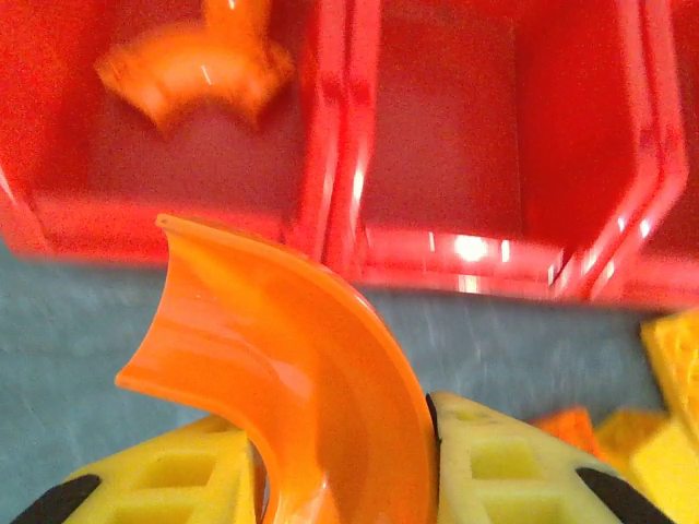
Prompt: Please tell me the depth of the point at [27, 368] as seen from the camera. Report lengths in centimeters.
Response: 18.2 cm.

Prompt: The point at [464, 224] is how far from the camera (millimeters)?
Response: 226 mm.

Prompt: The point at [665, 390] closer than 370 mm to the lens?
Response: Yes.

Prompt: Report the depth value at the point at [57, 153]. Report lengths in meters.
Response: 0.172 m.

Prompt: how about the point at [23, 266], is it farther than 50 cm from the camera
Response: No.

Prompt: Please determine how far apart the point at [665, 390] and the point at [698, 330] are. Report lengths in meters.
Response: 0.036 m.

